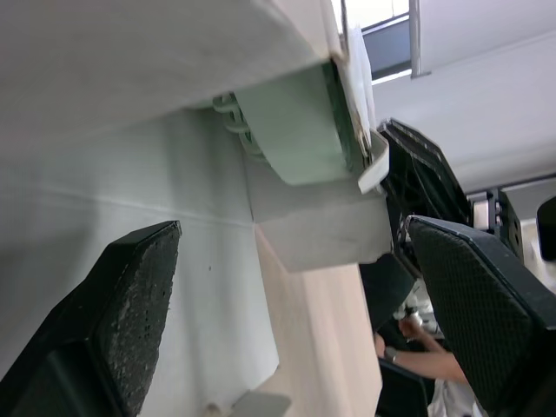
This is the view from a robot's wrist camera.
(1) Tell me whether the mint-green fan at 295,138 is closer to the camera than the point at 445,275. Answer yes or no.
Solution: no
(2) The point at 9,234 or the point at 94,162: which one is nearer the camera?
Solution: the point at 9,234
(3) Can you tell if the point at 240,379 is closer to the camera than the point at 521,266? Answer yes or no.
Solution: no
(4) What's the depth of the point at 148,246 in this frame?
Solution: 0.079 m
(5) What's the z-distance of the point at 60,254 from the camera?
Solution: 0.081 m
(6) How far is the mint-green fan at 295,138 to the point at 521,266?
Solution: 0.073 m
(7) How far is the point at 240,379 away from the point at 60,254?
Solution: 0.106 m
